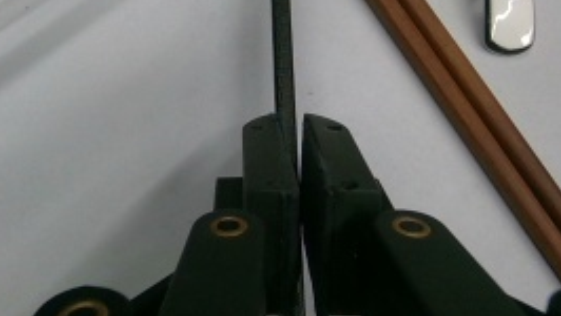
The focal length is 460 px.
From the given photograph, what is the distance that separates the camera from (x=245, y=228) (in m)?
0.071

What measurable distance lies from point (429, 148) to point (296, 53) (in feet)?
0.165

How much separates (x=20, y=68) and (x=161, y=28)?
1.74 inches

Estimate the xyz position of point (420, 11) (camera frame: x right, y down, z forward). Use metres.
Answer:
(0.047, -0.049, 0.153)

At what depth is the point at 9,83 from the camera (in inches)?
5.07

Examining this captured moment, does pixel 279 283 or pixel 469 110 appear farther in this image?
pixel 469 110

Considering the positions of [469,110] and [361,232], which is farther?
[469,110]

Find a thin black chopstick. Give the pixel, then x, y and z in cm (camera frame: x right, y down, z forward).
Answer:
(281,20), at (0.0, -3.6, 11.8)

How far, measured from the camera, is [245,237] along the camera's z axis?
69 mm

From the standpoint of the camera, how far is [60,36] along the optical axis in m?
0.136

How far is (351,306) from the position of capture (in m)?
0.081

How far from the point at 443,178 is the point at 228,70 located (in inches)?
2.84

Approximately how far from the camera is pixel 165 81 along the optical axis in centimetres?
13.6

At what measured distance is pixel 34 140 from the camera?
0.124m

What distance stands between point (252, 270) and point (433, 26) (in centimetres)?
11.9

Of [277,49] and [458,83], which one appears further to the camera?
[458,83]

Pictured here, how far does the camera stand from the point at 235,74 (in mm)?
140

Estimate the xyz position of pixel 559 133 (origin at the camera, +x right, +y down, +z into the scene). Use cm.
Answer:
(8.8, -0.8, 15.0)
